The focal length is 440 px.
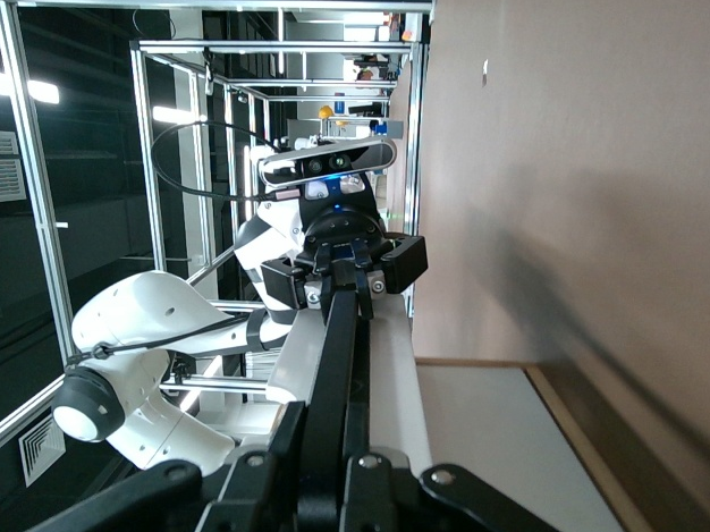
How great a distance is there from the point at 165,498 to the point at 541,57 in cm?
42.5

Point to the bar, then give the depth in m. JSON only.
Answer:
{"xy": [337, 346], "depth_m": 0.189}

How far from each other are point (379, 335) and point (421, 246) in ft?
0.325

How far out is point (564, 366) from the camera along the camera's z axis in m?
0.319

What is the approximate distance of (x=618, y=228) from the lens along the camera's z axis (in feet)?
0.838

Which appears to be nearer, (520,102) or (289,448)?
(289,448)

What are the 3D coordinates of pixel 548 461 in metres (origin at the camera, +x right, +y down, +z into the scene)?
(0.113, 0.114, 0.254)

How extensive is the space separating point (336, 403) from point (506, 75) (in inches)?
17.98

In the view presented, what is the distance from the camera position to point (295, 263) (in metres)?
0.307

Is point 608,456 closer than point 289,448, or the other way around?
point 289,448

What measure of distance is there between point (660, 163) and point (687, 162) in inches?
0.73

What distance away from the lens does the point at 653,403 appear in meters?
0.219

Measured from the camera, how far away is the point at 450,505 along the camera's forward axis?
0.329 feet

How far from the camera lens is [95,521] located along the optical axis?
0.094 meters

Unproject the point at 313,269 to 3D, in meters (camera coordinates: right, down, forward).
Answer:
(-0.027, 0.002, 0.288)

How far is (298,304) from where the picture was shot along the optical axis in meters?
0.292

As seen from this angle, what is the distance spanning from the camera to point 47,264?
54.90 inches

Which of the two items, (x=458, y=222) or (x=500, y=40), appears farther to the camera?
(x=458, y=222)
